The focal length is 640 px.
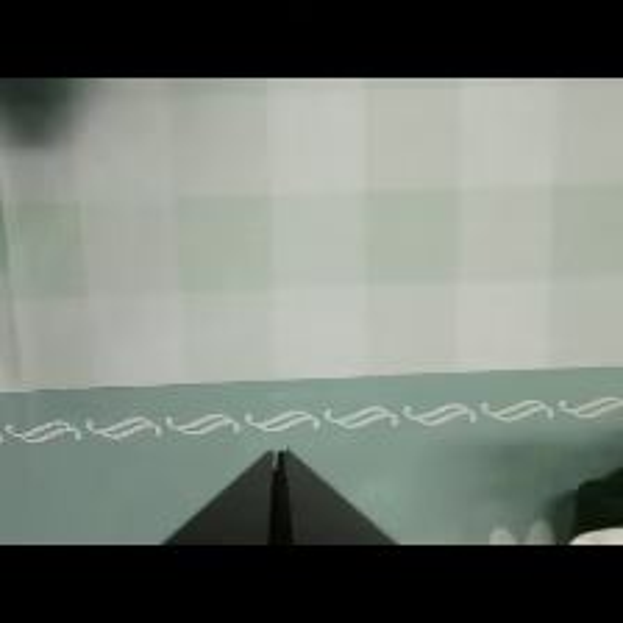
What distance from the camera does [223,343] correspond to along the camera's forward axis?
0.962 feet

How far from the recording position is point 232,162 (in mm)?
281

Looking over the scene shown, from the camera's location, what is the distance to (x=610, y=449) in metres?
0.31

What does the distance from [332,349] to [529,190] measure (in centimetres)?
11.4

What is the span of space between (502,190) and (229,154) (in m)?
0.12

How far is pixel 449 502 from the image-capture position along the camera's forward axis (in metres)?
0.31

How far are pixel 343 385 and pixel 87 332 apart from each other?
12.0 cm

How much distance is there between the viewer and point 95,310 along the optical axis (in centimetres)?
28.9

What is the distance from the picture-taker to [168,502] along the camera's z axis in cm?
30.5

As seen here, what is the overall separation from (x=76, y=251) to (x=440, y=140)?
0.555ft

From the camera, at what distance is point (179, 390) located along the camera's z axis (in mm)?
296

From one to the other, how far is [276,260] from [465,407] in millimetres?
114

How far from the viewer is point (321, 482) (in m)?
0.17

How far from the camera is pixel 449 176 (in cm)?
28.5

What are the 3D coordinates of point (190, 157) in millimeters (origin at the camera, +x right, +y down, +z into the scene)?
(-35, -83, 280)

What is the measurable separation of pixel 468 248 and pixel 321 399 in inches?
3.80

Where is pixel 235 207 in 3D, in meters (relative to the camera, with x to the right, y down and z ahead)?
(-0.016, -0.062, 0.284)

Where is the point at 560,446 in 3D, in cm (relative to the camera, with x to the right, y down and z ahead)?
(13.8, 4.8, 30.5)
